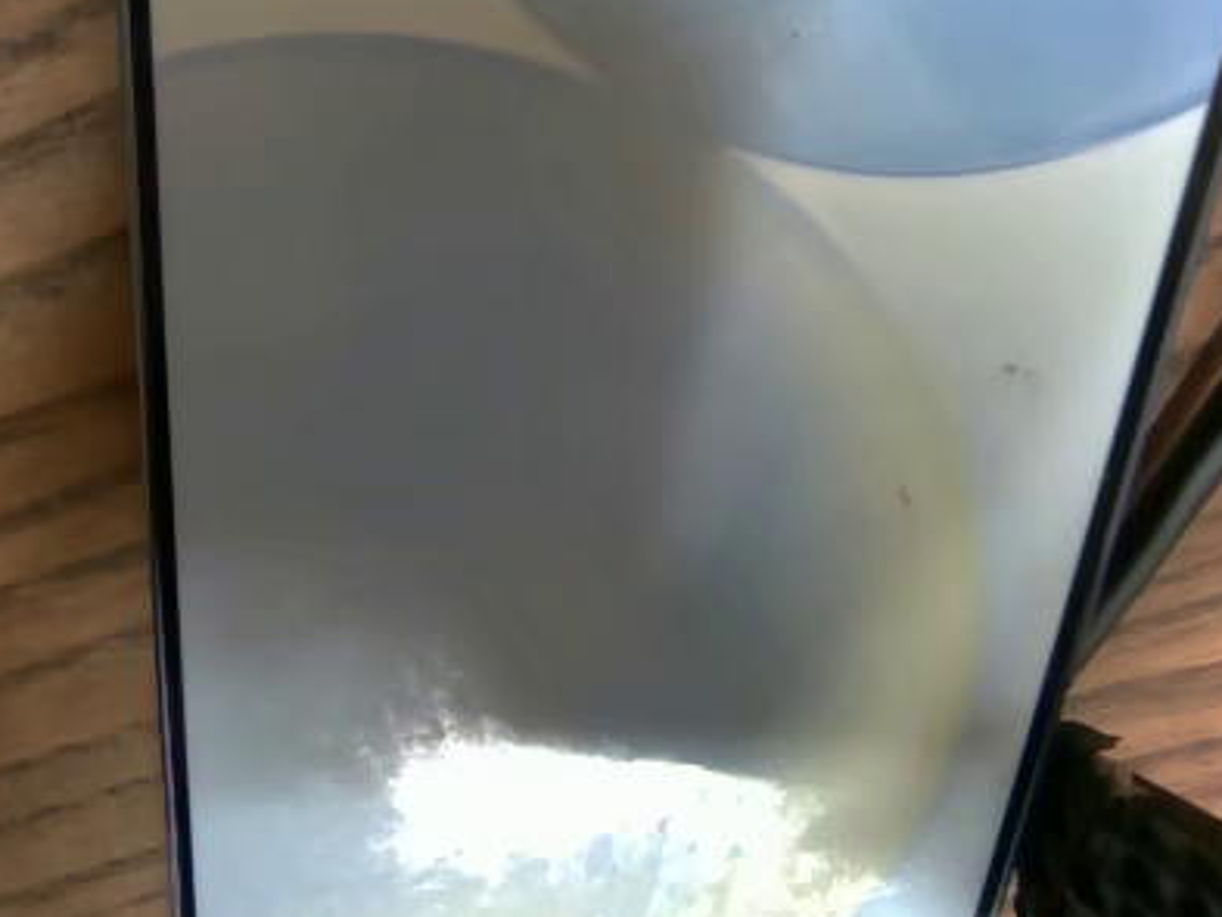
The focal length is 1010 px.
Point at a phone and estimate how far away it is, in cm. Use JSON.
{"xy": [673, 188], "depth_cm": 6.9}
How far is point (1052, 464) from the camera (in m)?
0.077
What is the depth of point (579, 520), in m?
0.078
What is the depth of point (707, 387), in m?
0.074
